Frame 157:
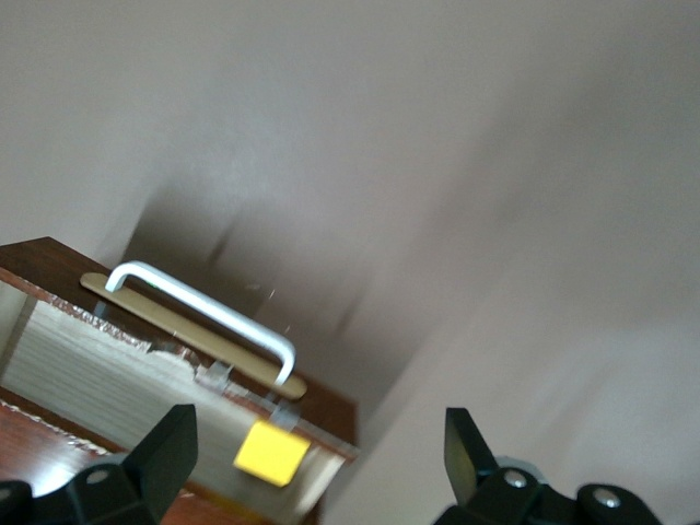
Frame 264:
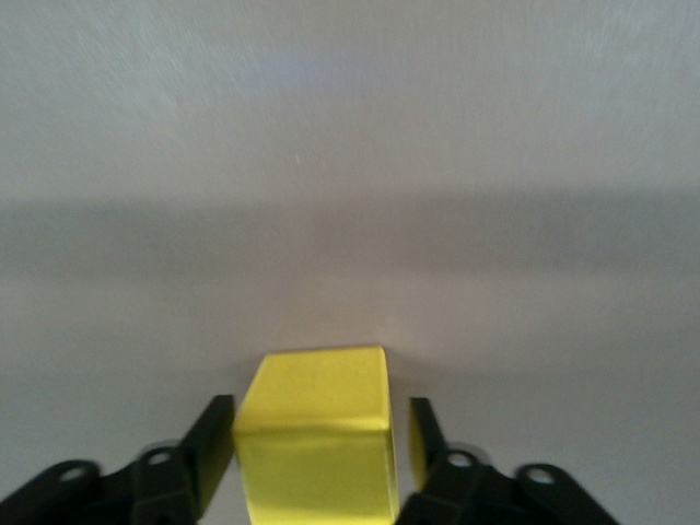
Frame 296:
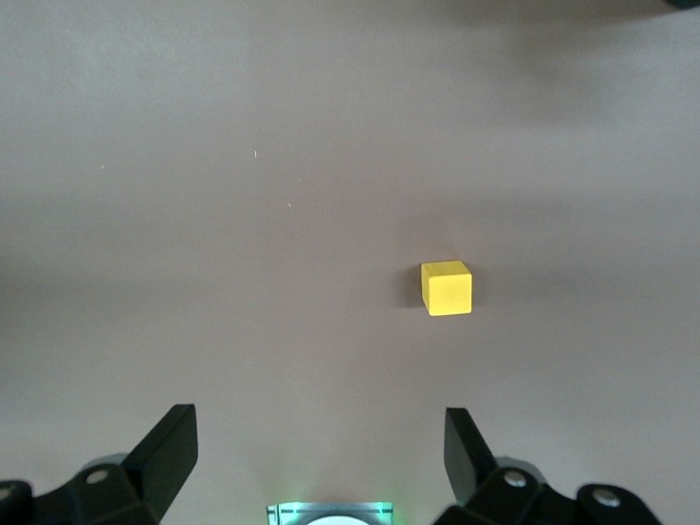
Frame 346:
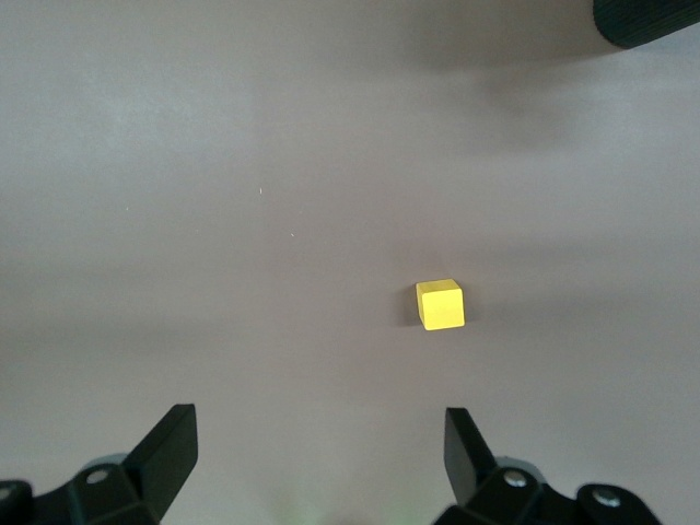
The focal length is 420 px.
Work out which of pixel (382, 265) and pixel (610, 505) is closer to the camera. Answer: pixel (610, 505)
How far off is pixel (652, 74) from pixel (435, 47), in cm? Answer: 26.1
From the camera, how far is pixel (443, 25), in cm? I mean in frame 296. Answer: 43.0
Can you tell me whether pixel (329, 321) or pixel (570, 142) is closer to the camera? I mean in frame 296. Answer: pixel (570, 142)
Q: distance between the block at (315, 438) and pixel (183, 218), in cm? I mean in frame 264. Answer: 9.3
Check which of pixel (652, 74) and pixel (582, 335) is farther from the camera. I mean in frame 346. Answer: pixel (582, 335)
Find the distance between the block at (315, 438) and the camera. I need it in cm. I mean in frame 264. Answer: 13.0
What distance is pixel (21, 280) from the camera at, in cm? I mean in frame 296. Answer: 52.0
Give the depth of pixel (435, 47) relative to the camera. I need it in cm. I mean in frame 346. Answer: 49.1
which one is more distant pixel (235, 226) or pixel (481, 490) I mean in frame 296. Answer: pixel (235, 226)
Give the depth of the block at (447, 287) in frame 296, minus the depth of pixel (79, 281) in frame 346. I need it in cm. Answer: -8.1
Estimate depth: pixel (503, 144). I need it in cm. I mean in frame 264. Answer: 14.7
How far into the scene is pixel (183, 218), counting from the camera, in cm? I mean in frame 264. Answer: 15.9
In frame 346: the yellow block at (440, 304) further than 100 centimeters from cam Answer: No.
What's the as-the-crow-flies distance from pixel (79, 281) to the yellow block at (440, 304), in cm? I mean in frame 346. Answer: 47.4
